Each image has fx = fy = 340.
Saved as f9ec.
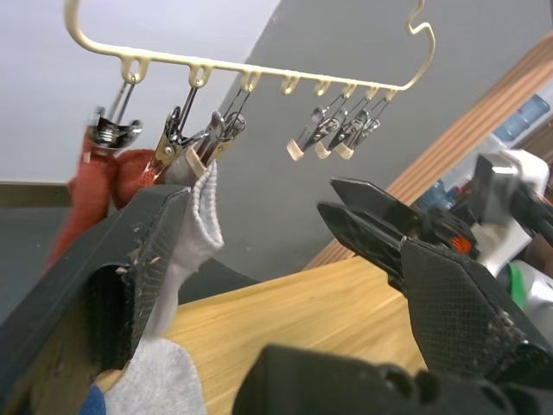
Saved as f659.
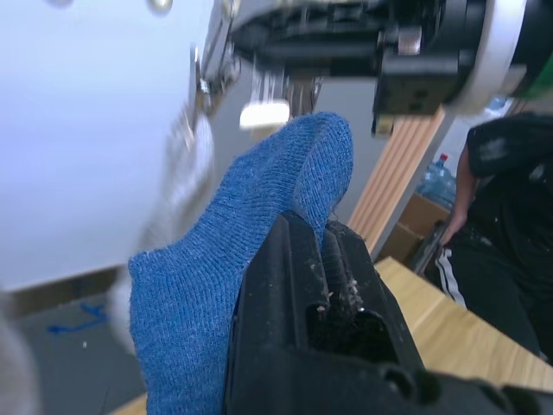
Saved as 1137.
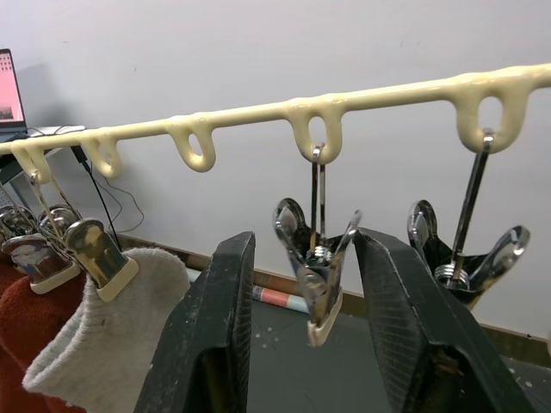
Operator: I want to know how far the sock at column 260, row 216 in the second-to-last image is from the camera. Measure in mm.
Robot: 113
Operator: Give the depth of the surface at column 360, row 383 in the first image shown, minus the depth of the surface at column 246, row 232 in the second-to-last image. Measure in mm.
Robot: -59
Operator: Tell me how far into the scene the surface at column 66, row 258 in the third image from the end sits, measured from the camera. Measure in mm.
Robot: 62
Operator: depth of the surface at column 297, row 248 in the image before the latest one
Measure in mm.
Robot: 73
